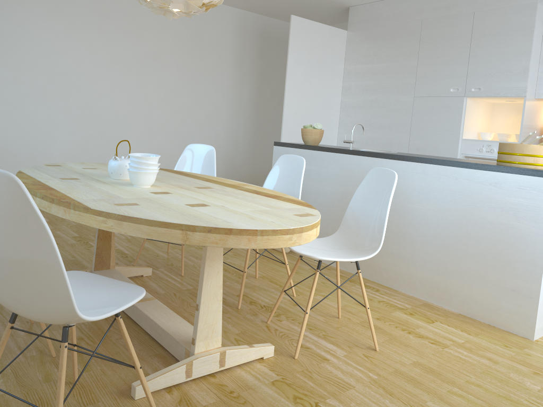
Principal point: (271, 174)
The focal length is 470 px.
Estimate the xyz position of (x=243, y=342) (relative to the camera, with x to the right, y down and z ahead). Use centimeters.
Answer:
(-14, 83, 232)

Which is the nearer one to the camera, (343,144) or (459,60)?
(459,60)

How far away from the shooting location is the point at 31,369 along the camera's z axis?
6.32 feet

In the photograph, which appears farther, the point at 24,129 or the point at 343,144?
the point at 343,144

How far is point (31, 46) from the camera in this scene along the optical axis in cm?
500

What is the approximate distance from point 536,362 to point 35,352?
2391mm

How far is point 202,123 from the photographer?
6.42 meters

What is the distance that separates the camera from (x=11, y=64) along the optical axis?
4899mm

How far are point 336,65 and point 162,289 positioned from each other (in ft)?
13.1

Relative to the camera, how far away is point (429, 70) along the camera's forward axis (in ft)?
16.8

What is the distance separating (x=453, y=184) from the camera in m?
2.98

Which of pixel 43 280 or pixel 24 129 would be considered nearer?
pixel 43 280

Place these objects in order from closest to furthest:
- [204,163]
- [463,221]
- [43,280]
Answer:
[43,280]
[463,221]
[204,163]

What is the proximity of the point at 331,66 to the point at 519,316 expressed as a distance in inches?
157

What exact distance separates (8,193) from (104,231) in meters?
1.80

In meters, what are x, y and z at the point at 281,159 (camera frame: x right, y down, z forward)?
(0.07, -0.10, 3.21)

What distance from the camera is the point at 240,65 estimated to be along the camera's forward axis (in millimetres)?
6698

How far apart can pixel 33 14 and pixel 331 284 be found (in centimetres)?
419

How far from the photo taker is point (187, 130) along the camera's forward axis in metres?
6.29

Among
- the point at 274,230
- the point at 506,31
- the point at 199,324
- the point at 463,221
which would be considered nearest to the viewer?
the point at 274,230

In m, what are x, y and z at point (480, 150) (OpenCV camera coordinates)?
(2.09, -0.23, 4.71)

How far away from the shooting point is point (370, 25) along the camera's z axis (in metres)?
5.75

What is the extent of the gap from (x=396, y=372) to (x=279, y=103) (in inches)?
216
